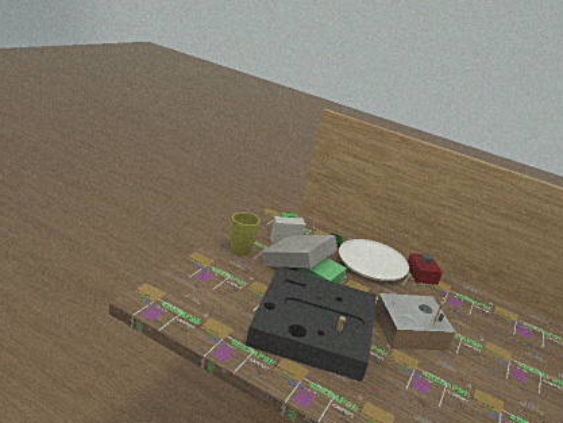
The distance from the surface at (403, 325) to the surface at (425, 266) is 11in.
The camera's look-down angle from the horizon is 27°.
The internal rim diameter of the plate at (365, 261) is 7in.
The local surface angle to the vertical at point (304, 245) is 65°.
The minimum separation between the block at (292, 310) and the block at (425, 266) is 8in.
